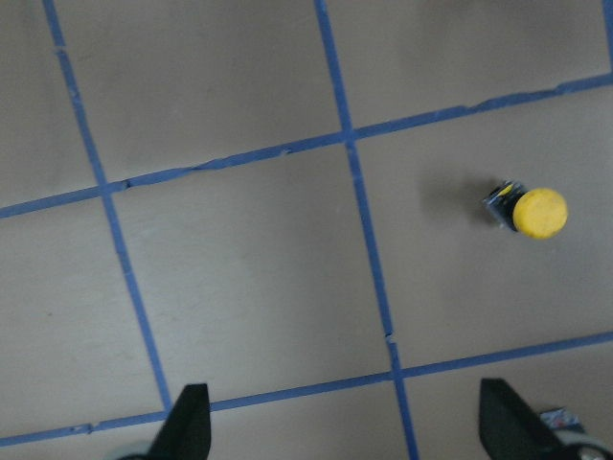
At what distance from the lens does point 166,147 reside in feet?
1.370

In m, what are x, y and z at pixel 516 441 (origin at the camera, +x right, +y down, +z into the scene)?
(0.056, 0.057, 0.119)

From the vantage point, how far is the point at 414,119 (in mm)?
401

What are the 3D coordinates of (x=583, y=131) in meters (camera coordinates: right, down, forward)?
(0.245, -0.087, 0.394)

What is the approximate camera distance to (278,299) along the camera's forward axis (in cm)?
43.9

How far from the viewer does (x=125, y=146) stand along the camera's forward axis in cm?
41.9

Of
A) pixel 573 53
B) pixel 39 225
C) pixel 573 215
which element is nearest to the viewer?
pixel 573 53

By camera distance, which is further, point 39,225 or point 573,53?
point 39,225

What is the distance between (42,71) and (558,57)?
46.4 cm

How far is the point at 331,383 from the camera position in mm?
453

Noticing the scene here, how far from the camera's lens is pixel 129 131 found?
1.368ft

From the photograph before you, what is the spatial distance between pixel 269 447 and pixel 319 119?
340 millimetres

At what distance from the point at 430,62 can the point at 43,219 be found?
1.296 ft

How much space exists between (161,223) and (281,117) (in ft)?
0.505

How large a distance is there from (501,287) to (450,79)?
19.9 centimetres

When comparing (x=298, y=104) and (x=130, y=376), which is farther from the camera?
(x=130, y=376)

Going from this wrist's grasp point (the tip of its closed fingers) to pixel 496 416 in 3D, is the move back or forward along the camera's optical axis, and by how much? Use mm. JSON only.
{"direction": "back", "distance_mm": 28}

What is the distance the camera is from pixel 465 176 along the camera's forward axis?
0.408m

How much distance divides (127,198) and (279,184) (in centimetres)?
14.7

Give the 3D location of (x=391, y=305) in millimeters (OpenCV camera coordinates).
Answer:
(80, 73, 434)

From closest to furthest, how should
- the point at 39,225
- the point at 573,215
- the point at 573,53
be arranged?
the point at 573,53
the point at 573,215
the point at 39,225

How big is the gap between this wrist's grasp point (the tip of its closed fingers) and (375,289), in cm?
27.7

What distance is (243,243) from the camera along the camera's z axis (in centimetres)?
43.0

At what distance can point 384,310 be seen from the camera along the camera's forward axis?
0.435 meters

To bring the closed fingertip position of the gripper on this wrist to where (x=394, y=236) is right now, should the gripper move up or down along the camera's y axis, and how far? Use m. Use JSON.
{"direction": "up", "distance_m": 0.052}

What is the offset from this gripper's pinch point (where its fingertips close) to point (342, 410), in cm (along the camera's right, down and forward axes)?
(2.3, 12.8, 29.7)
